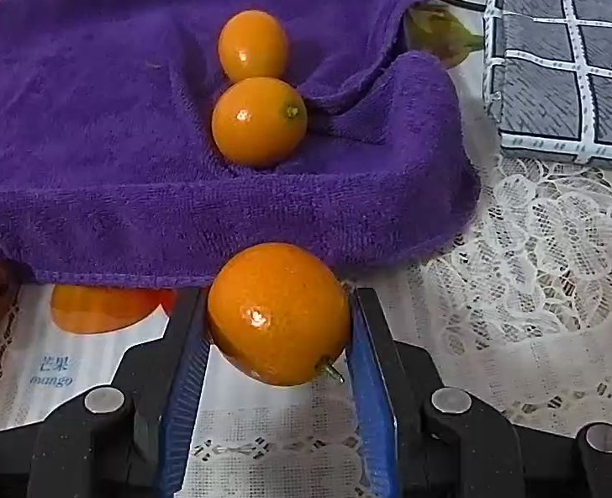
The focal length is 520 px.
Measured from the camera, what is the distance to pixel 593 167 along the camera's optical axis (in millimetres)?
171

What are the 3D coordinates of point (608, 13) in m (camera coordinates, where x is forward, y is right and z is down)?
(0.198, 0.147, -0.106)

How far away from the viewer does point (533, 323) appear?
14.1 cm

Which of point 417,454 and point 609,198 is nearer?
point 417,454

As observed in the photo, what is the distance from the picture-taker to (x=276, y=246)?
0.395 ft

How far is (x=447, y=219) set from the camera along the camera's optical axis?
156mm

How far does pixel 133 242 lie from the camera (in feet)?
0.509

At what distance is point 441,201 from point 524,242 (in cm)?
3.4

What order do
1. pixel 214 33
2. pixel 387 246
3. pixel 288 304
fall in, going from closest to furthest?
1. pixel 288 304
2. pixel 387 246
3. pixel 214 33

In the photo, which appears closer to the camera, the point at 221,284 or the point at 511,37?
the point at 221,284

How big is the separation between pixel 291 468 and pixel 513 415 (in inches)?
2.33

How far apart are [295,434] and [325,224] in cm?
5.8

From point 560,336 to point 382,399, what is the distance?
7.7cm

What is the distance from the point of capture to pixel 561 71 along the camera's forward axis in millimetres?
174

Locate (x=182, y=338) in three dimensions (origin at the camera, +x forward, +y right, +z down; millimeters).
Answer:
(99, -24, 18)

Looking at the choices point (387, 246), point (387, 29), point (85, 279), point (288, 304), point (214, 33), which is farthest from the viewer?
point (214, 33)

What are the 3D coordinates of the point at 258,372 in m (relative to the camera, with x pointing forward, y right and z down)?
(0.110, -0.010, 0.027)

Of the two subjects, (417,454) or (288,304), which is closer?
(417,454)

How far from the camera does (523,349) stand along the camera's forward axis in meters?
0.137

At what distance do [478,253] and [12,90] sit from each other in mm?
272

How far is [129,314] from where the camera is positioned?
0.166 meters

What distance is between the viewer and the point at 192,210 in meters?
0.145
